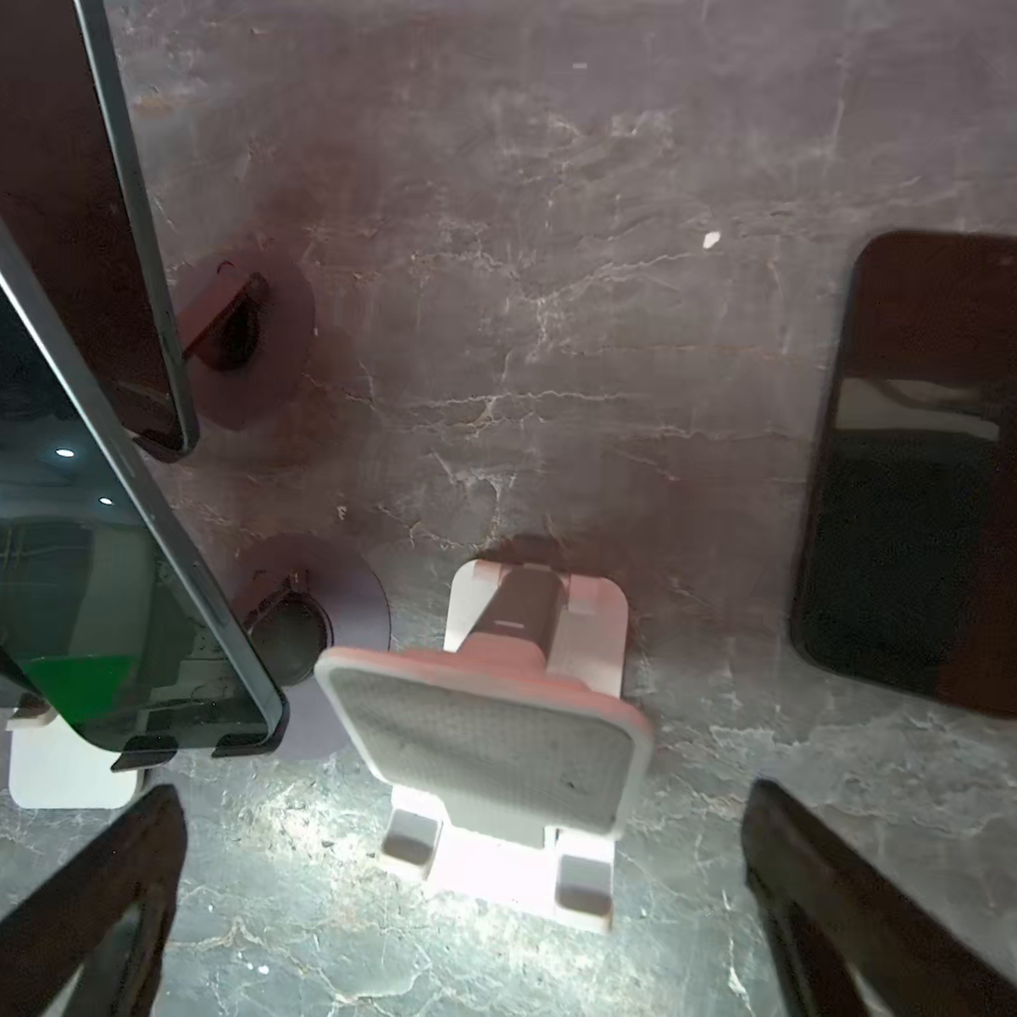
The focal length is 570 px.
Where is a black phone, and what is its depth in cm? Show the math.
Pixel: (958, 404)
Edge pixels: (915, 692), (981, 234)
Apparent size = √((981 - 915)² + (692 - 234)²) = 463 px
Physical size ≈ 14.8 cm
Depth = focal length · physical size / apparent size = 570 · 14.8 / 463 = 18.2 cm
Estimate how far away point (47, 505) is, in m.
0.131
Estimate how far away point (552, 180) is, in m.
0.248
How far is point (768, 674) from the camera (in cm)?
19.9
